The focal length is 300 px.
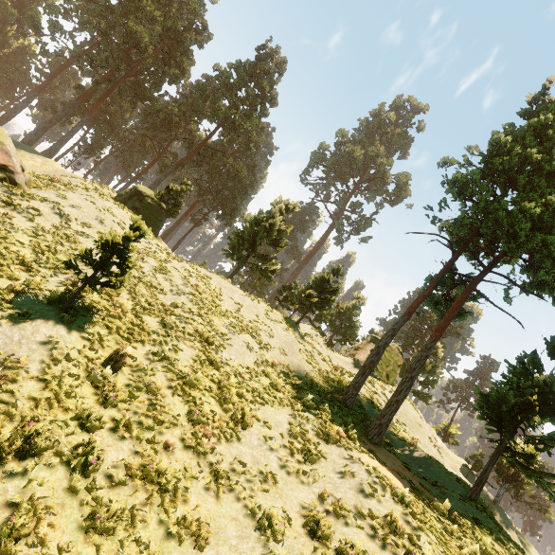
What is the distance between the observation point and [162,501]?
626 centimetres

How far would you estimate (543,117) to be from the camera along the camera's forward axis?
1673 centimetres

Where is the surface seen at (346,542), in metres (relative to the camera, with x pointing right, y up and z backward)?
(1.52, -5.85, -6.63)

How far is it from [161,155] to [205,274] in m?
34.1

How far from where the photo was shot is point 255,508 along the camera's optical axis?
23.0 feet

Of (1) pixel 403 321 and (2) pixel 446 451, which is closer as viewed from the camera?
(1) pixel 403 321

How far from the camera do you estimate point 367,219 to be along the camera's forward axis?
57.9 meters

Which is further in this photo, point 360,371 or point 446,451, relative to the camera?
point 446,451

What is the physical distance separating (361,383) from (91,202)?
66.2 ft

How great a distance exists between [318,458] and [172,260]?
53.5 feet

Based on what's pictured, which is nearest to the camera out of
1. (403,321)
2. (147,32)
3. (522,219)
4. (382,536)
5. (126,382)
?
(382,536)

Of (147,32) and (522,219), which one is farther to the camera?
(147,32)

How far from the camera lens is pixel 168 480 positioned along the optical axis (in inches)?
265

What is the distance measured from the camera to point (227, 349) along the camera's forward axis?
13.9m

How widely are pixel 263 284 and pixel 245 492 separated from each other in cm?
4451

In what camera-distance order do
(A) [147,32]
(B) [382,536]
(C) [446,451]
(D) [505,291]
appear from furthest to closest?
(A) [147,32] → (C) [446,451] → (D) [505,291] → (B) [382,536]

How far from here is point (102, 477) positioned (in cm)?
611

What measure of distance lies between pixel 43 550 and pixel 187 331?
8353 millimetres

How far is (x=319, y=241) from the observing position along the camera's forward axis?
60.6m

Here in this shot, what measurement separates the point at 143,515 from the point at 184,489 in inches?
41.1

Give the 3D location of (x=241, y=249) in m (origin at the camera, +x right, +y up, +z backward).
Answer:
(-3.50, 2.67, -29.26)

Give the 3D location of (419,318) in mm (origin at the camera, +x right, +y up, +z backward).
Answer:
(23879, -6973, -50603)

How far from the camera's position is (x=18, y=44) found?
59.8m
